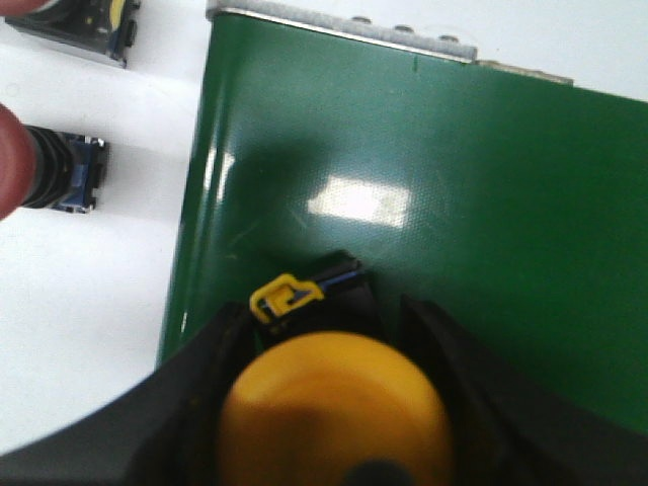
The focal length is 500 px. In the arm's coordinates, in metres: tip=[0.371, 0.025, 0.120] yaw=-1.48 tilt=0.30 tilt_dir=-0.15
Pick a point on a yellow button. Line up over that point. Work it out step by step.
Yellow button: pixel (334, 405)
Spot straight below the gripper: (323, 364)
Error right in the image ~ -0.001 m
Error up in the image ~ 0.006 m (measured parallel to the ground, though from here the point appears below the landing spot)
Image right, in the arm's axes = (cos(yaw), sin(yaw)) = (cos(-1.48), sin(-1.48)) = (0.091, -0.996)
Image up, in the arm's axes = (-sin(yaw), cos(yaw)) = (0.996, 0.091)
Move = error right * image right + error up * image up = -0.001 * (0.091, -0.996) + 0.006 * (0.996, 0.091) = (0.006, 0.002) m
New position = tip + move = (0.371, 0.025) + (0.006, 0.002) = (0.377, 0.027) m
Length of the move = sqrt(0.006**2 + 0.002**2) = 0.006 m
Already lined up (within 0.02 m)? 0.006 < 0.02, so yes
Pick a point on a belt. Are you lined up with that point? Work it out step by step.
Belt: pixel (456, 201)
Spot straight below the gripper: (323, 364)
Error right in the image ~ 0.044 m
Error up in the image ~ 0.038 m
Image right, in the arm's axes = (cos(yaw), sin(yaw)) = (cos(-1.48), sin(-1.48)) = (0.091, -0.996)
Image up, in the arm's axes = (-sin(yaw), cos(yaw)) = (0.996, 0.091)
Move = error right * image right + error up * image up = 0.044 * (0.091, -0.996) + 0.038 * (0.996, 0.091) = (0.042, -0.040) m
New position = tip + move = (0.371, 0.025) + (0.042, -0.040) = (0.413, -0.015) m
Length of the move = sqrt(0.042**2 + (-0.040)**2) = 0.058 m
Lined up (within 0.02 m)? 0.058 >= 0.02, so no
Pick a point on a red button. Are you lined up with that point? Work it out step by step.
Red button: pixel (46, 171)
Spot straight below the gripper: (323, 364)
Error right in the image ~ -0.085 m
Error up in the image ~ 0.044 m
Image right, in the arm's axes = (cos(yaw), sin(yaw)) = (cos(-1.48), sin(-1.48)) = (0.091, -0.996)
Image up, in the arm's axes = (-sin(yaw), cos(yaw)) = (0.996, 0.091)
Move = error right * image right + error up * image up = -0.085 * (0.091, -0.996) + 0.044 * (0.996, 0.091) = (0.036, 0.089) m
New position = tip + move = (0.371, 0.025) + (0.036, 0.089) = (0.407, 0.114) m
Length of the move = sqrt(0.036**2 + 0.089**2) = 0.096 m
Lined up (within 0.02 m)? 0.096 >= 0.02, so no
